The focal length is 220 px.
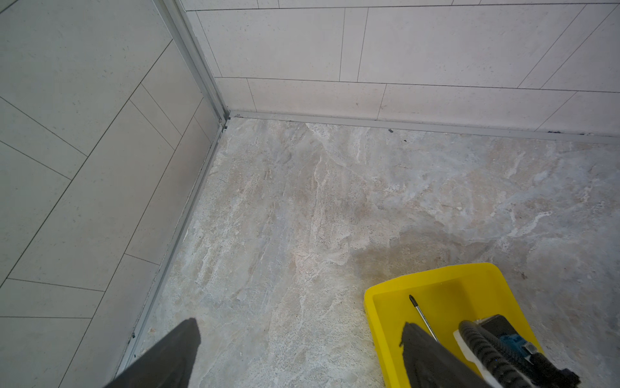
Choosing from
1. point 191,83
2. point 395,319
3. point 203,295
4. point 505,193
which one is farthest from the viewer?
point 191,83

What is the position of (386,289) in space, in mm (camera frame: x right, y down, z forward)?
(109, 106, 283)

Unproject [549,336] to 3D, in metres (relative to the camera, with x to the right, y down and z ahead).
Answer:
(0.355, 0.179, 0.311)

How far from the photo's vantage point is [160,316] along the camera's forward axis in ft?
1.174

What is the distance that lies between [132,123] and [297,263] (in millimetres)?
347

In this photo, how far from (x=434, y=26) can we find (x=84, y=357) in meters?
0.723

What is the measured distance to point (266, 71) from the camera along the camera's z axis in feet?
1.532

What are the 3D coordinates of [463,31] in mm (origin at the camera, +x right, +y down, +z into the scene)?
(262, -258, 352)

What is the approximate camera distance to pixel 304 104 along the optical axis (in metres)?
0.518

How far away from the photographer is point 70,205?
0.285 m

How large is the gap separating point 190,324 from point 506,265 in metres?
0.462

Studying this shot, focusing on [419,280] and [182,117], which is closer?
[419,280]

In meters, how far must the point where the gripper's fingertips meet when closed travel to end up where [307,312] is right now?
0.275

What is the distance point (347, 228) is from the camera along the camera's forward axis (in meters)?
0.394

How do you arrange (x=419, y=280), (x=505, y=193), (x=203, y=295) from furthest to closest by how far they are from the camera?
1. (x=505, y=193)
2. (x=203, y=295)
3. (x=419, y=280)

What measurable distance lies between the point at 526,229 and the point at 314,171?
38.2cm

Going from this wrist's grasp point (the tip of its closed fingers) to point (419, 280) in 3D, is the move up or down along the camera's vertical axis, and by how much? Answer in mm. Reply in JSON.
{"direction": "down", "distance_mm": 46}

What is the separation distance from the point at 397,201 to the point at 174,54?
0.499m

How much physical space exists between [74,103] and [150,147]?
0.120m

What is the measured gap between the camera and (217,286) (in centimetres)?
37.1

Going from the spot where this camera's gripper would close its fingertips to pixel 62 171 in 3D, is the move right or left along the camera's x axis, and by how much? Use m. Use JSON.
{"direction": "left", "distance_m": 0.301}

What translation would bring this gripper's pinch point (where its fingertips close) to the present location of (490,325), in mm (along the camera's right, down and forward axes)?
(217, 81, 155)

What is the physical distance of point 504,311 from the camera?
10.97 inches

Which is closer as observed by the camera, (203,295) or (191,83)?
(203,295)

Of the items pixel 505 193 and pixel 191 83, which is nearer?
pixel 505 193

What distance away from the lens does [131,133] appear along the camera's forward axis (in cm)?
35.4

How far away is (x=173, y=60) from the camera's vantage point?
41.6 centimetres
